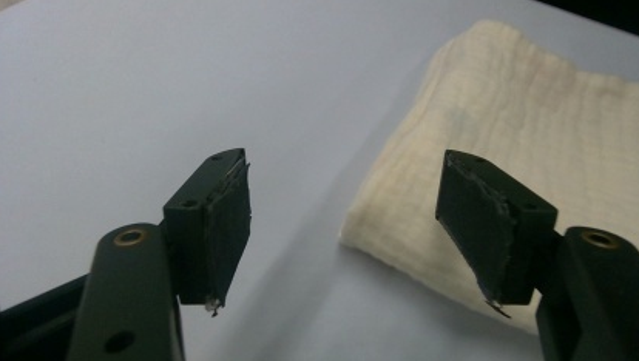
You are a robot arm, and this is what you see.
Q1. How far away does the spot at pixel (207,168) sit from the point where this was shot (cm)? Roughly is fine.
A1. 9cm

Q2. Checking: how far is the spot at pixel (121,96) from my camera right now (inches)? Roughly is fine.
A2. 8in

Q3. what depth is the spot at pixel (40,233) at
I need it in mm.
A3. 151mm

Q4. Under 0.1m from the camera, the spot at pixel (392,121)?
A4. No

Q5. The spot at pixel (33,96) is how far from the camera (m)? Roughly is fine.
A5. 0.19m

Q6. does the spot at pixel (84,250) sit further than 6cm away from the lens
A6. Yes

